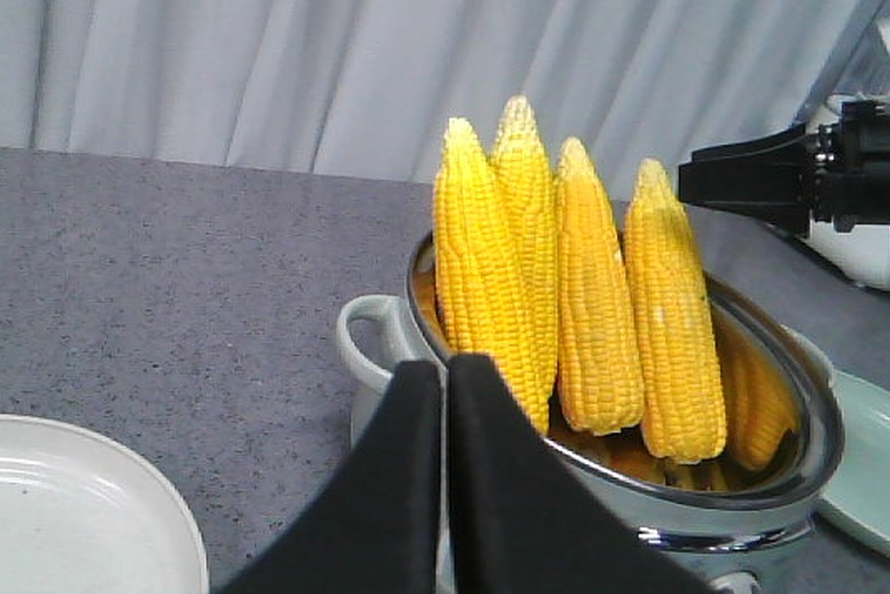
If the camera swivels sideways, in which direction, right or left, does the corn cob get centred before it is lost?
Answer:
right
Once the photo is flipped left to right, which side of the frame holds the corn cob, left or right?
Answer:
left
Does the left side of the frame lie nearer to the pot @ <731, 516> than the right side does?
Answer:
no
